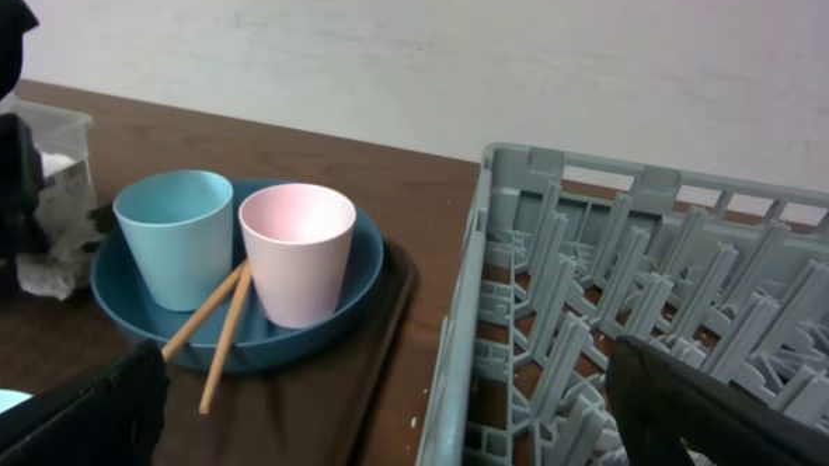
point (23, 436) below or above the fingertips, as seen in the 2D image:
Below.
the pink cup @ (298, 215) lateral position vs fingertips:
57 millimetres left.
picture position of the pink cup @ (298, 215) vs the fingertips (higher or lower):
Higher.
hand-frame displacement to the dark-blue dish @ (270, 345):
63 millimetres left; 111 millimetres down; 137 millimetres forward.
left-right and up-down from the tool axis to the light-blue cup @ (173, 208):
150 millimetres left; 65 millimetres down.
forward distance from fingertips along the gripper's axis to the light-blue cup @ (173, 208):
230 millimetres.
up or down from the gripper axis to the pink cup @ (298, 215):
Down.
